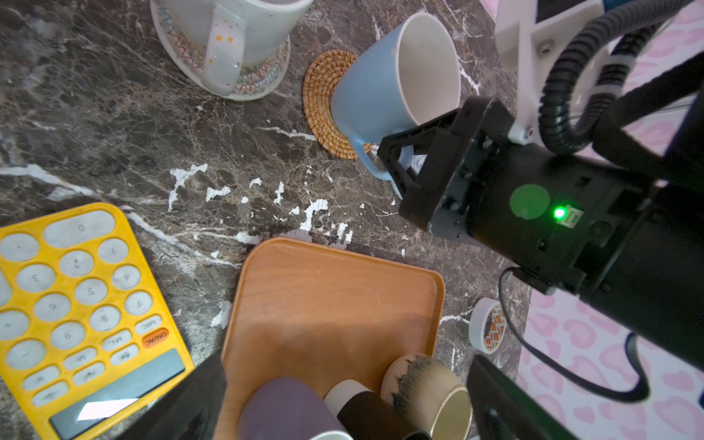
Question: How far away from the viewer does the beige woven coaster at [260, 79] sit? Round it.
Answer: 23 cm

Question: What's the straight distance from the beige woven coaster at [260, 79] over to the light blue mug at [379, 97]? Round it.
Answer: 11 cm

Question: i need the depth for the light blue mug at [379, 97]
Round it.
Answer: 20 cm

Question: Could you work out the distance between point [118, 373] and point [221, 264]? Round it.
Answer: 10 cm

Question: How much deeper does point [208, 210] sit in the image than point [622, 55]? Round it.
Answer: 10 cm

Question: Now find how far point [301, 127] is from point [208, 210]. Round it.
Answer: 12 cm

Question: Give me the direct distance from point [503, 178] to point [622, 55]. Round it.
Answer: 7 cm

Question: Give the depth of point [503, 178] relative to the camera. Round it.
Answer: 13 cm

